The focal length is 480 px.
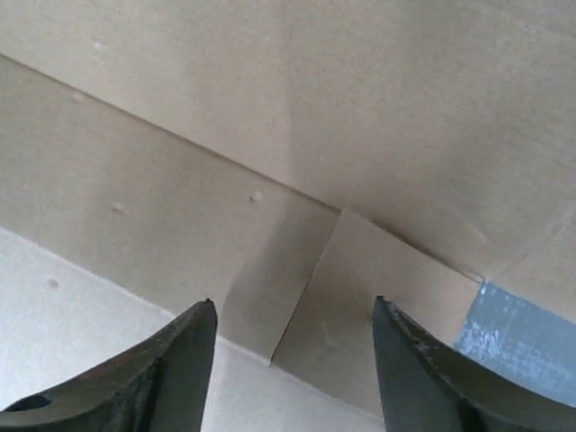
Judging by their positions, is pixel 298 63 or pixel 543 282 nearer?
pixel 298 63

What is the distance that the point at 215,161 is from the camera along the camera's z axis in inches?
6.92

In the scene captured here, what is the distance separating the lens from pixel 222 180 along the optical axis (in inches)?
6.91

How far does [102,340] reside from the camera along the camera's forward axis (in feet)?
0.590

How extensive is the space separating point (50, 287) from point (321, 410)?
113 millimetres

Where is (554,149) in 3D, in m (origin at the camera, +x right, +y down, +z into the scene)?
(0.058, -0.015, 0.102)

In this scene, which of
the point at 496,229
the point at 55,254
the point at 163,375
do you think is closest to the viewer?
the point at 163,375

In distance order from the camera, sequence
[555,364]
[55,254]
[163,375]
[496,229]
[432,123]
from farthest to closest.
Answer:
[55,254], [555,364], [496,229], [432,123], [163,375]

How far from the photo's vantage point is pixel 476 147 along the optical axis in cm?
11.2

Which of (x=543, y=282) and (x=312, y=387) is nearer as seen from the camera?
(x=543, y=282)

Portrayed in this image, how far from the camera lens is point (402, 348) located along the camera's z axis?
0.108 metres

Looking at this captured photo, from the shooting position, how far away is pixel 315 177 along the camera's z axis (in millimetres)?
157

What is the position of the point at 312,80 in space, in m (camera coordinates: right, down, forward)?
(0.006, -0.034, 0.121)

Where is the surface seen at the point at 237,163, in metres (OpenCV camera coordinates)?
(-0.018, -0.019, 0.175)

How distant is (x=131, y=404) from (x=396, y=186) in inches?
3.73

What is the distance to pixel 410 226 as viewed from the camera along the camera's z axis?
155 mm

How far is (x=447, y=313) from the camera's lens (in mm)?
160

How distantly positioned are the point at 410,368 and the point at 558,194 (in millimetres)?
56

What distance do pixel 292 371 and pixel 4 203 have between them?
0.128m

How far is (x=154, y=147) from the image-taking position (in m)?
0.179

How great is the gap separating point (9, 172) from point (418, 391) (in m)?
0.172

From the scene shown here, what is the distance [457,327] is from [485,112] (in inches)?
3.36

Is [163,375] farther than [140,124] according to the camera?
No
